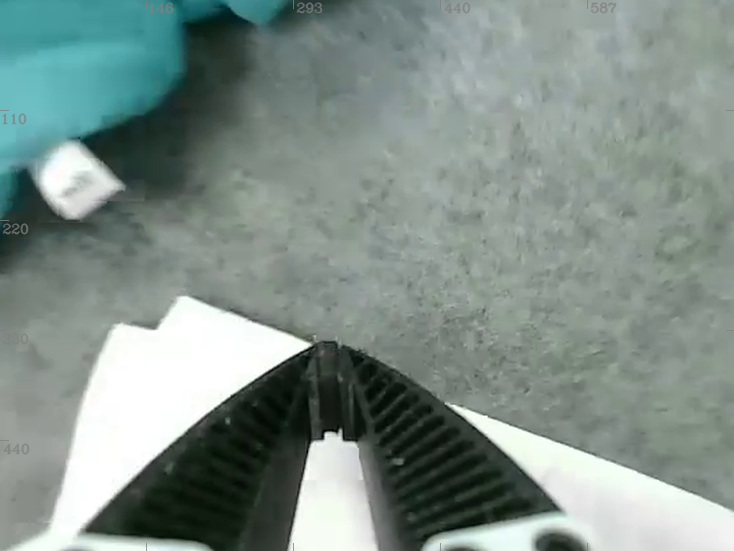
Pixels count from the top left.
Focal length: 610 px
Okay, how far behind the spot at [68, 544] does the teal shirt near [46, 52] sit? ~5.0 centimetres.
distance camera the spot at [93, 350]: ~15.5 centimetres.
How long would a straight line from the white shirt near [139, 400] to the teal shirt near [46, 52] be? ~8.3 centimetres.
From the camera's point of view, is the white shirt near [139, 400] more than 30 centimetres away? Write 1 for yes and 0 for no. 0
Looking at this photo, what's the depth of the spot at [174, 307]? ~15.7 centimetres.
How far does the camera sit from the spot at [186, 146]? ~16.1 centimetres.
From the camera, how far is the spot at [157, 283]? ~15.7 centimetres.
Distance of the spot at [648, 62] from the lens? ~17.6 centimetres.
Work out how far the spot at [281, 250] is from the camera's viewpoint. ~16.1 centimetres.
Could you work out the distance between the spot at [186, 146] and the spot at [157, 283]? ~3.7 centimetres.
